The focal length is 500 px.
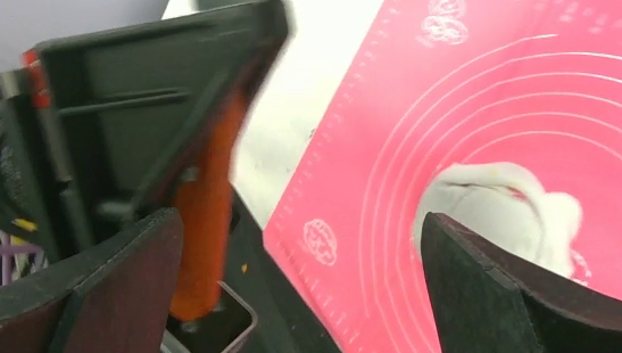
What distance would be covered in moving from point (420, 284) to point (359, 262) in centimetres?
5.6

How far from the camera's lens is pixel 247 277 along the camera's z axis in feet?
1.58

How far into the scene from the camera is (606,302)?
0.260 ft

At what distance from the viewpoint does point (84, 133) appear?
0.570ft

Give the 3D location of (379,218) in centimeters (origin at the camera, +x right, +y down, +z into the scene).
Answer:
(5.2, 3.1, 37.8)

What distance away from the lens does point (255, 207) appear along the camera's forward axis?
1.602 feet

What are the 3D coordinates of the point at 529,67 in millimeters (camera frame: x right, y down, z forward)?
(137, -68, 305)

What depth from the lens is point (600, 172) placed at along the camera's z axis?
272mm

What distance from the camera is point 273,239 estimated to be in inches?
18.21

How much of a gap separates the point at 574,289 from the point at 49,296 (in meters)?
0.09

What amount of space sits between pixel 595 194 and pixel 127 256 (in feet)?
0.85

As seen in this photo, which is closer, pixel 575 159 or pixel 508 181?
pixel 575 159

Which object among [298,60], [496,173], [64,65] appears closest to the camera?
[64,65]

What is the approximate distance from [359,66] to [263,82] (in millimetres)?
251

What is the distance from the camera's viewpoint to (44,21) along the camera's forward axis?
64.6 centimetres

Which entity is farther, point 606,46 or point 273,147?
point 273,147

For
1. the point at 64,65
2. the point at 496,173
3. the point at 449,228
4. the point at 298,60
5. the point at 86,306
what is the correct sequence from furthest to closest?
1. the point at 298,60
2. the point at 496,173
3. the point at 64,65
4. the point at 449,228
5. the point at 86,306

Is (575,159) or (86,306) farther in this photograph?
(575,159)

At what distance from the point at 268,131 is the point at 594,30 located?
0.29m

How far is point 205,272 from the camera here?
19.8 cm

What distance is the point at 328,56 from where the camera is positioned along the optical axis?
0.43 metres

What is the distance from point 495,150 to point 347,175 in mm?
126

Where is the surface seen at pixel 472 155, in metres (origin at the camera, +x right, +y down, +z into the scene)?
(0.107, -0.014, 0.328)
